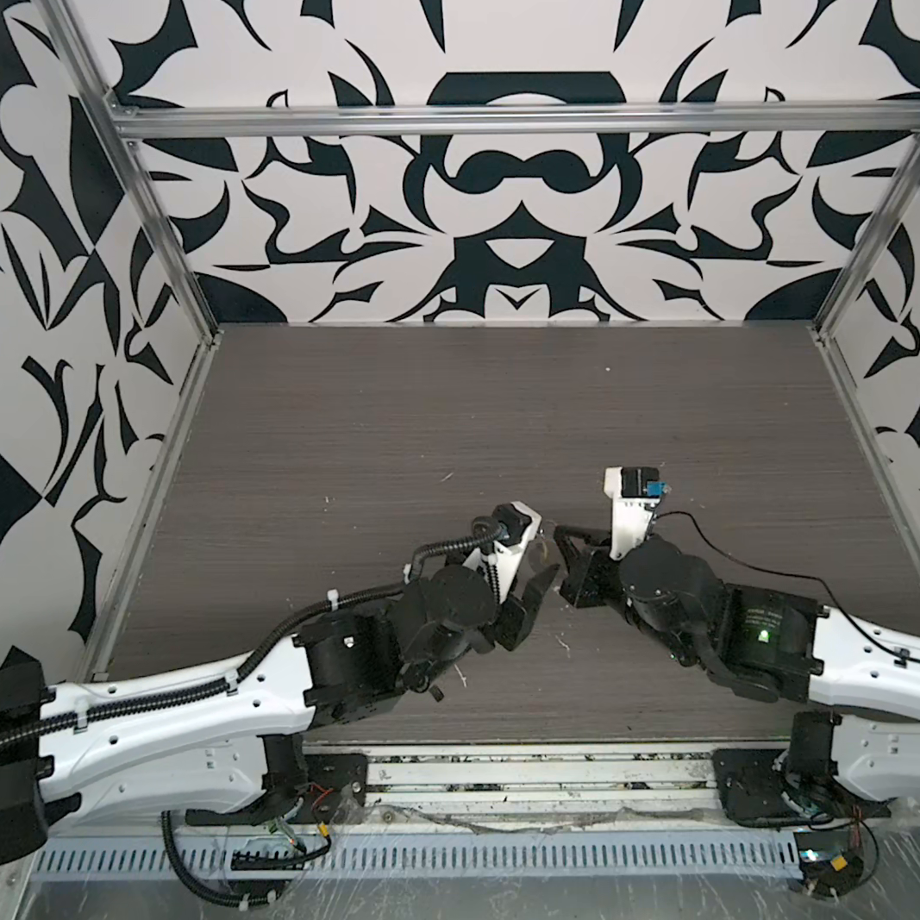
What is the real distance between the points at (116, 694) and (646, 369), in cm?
93.1
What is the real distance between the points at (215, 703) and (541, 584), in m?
0.305
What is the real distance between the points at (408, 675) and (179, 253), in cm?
88.1
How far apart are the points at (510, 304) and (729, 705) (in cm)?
75.5
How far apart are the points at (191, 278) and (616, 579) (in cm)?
93.8
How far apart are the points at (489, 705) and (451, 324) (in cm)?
69.6
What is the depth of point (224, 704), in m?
0.481
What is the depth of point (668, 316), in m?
1.270
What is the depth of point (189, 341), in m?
1.254
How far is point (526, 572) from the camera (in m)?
0.921
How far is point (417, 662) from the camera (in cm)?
55.2
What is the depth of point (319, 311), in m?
1.253
